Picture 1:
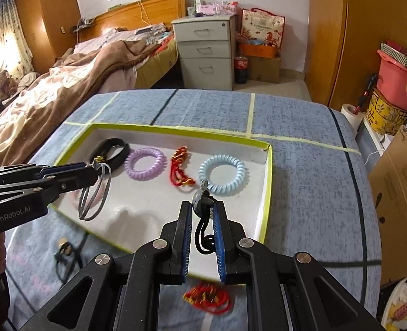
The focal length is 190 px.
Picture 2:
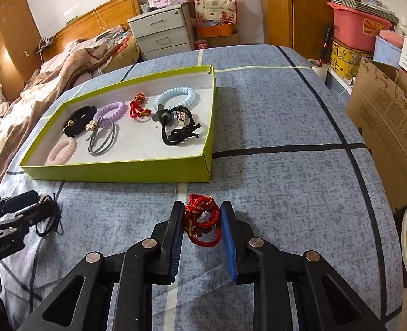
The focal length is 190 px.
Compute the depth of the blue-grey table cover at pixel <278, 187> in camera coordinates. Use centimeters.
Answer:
13.2 cm
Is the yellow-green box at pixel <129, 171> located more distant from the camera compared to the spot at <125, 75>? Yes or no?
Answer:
no
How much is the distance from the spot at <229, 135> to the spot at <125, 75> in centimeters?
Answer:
28.7 cm
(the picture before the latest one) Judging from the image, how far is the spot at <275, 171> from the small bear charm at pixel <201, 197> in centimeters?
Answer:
12.6 cm
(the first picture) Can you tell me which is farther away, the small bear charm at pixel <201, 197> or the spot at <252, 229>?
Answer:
the spot at <252, 229>
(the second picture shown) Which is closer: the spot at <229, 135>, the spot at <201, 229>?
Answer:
the spot at <201, 229>
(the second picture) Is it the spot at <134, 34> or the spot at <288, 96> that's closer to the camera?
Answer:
the spot at <288, 96>
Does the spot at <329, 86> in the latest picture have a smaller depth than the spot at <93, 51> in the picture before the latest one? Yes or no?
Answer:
yes
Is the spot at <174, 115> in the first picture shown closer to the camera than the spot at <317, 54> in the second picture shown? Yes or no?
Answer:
yes
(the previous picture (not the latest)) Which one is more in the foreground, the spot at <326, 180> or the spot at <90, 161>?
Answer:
the spot at <326, 180>
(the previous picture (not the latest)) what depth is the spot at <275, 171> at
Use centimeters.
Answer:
21.1 cm
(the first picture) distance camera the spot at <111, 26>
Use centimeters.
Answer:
137.7 cm
